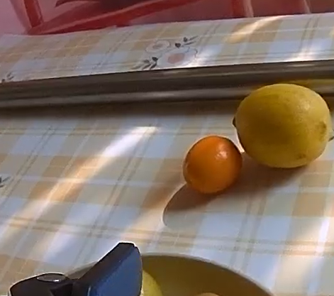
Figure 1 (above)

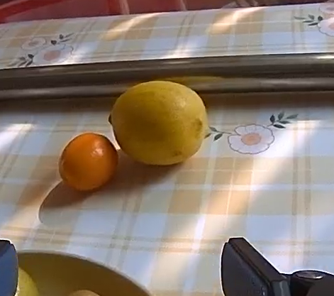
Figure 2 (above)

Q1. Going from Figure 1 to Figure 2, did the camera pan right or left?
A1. right

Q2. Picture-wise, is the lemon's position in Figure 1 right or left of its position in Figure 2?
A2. right

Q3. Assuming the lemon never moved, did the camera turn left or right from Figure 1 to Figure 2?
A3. right

